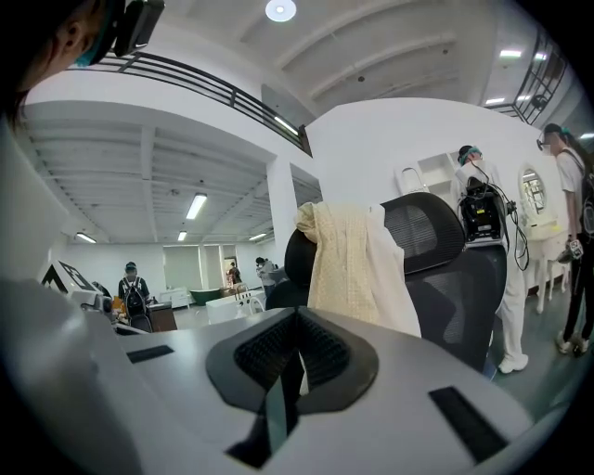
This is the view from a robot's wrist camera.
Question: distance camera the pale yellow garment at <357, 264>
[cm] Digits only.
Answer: 21.0

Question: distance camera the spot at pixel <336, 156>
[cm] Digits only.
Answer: 209.1

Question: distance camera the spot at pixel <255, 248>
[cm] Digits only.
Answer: 590.0

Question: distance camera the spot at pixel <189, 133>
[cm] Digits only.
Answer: 96.7

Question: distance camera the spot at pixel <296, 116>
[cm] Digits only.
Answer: 321.0

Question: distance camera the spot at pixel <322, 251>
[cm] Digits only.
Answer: 23.1

